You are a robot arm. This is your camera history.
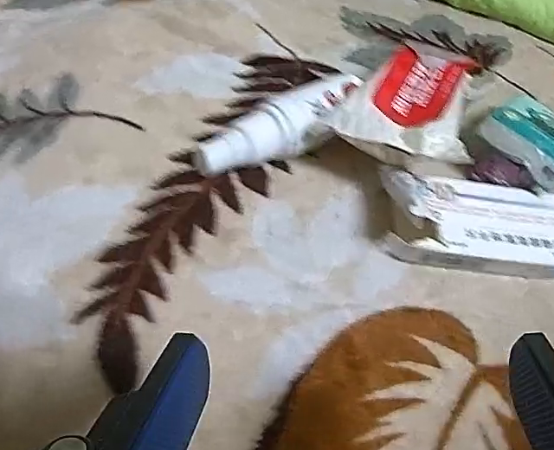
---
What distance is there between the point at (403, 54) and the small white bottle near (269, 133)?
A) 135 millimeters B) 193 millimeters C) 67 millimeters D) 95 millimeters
D
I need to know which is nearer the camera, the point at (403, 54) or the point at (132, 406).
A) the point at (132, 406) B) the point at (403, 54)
A
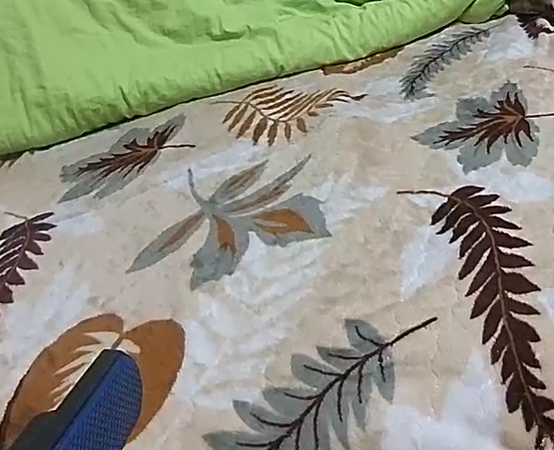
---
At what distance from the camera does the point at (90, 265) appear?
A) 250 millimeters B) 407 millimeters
B
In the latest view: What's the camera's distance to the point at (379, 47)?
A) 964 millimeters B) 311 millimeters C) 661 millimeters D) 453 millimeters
C
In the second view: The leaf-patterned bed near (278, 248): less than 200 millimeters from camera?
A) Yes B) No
B
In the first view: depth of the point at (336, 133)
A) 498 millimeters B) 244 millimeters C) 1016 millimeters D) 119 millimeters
B
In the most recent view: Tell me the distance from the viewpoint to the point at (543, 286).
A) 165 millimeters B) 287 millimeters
B
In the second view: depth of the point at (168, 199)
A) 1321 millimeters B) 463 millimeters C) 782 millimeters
B
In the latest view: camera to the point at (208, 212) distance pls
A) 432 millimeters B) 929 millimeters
A
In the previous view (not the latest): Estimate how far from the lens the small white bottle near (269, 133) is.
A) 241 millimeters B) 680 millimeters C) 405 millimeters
A
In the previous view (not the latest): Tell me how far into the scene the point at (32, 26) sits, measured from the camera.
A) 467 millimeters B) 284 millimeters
B
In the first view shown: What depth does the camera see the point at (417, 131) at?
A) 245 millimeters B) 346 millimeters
A
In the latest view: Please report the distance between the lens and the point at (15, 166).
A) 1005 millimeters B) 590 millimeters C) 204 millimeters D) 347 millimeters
B
